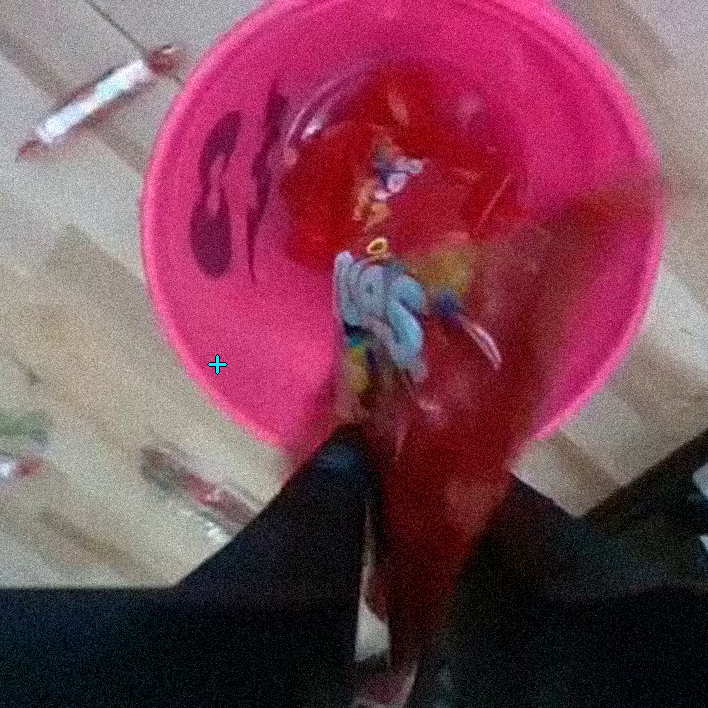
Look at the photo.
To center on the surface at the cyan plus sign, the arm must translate left.
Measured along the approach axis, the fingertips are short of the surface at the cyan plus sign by 9.7 centimetres.
